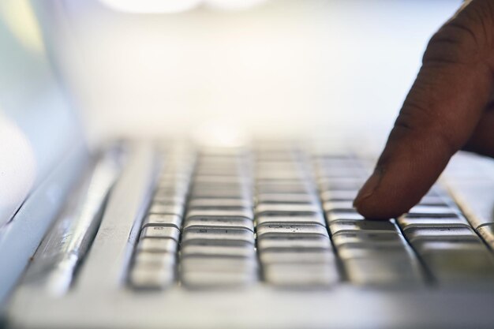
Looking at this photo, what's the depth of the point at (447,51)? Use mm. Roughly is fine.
263 mm

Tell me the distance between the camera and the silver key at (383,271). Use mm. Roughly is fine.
223 mm

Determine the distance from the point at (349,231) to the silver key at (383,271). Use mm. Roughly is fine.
26 mm

